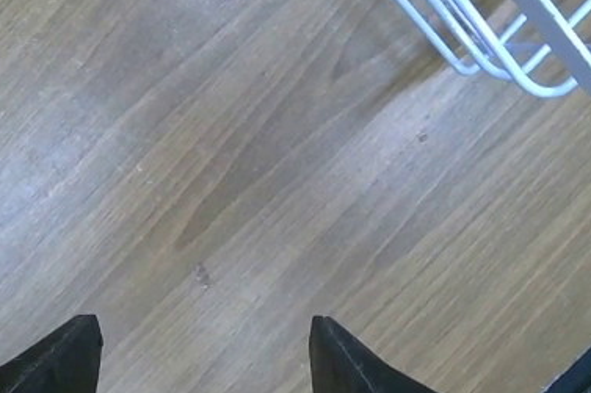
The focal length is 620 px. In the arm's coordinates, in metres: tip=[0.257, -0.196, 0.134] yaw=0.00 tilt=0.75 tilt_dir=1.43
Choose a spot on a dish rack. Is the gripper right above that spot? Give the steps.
Dish rack: pixel (579, 46)
Where the gripper would land: (179, 260)
Gap right in the image ≈ 0.094 m
Gap up in the image ≈ 0.069 m
Image right, in the arm's axes = (cos(yaw), sin(yaw)) = (cos(0.00), sin(0.00)) = (1.000, 0.000)
Image up, in the arm's axes = (-sin(yaw), cos(yaw)) = (0.000, 1.000)
Move = gap right * image right + gap up * image up = 0.094 * (1.000, 0.000) + 0.069 * (0.000, 1.000) = (0.094, 0.069) m
Target = tip + move = (0.257, -0.196) + (0.094, 0.069) = (0.351, -0.127) m
Length of the move = sqrt(0.094^2 + 0.069^2) = 0.117 m
Lined up (within 0.02 m)? 0.117 >= 0.02, so no
